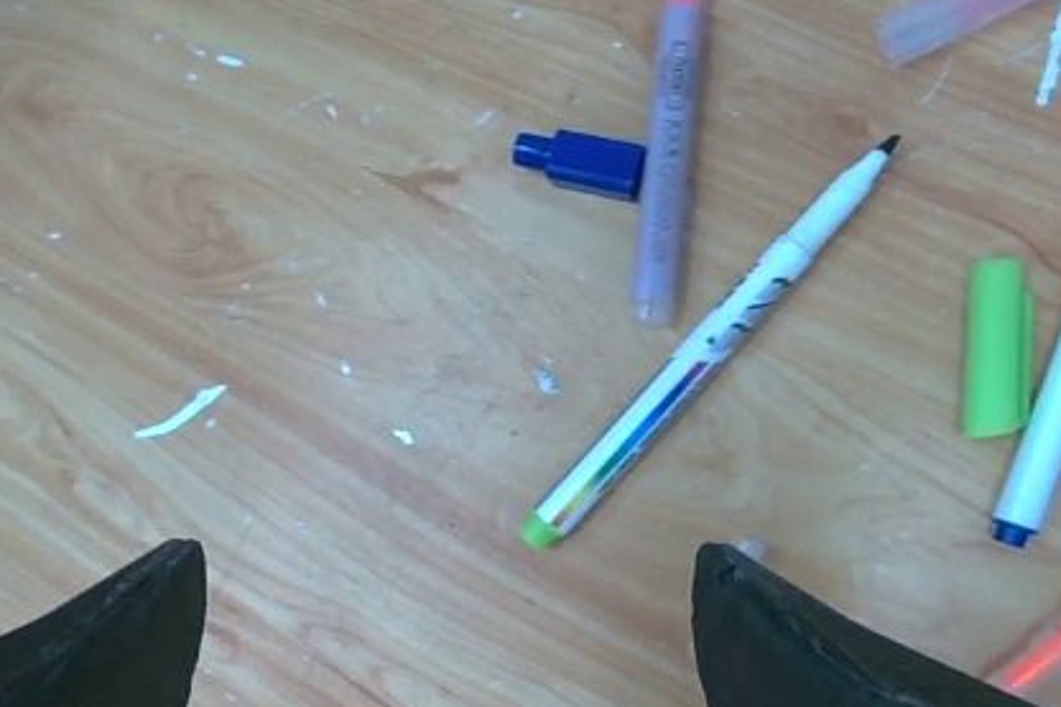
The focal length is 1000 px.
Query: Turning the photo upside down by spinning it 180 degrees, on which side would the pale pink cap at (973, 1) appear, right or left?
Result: left
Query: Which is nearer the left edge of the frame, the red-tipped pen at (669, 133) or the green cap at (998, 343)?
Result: the red-tipped pen
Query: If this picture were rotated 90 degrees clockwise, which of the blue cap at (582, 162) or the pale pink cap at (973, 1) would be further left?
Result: the blue cap
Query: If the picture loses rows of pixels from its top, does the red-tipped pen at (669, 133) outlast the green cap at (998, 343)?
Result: no
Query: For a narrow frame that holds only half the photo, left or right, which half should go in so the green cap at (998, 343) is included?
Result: right
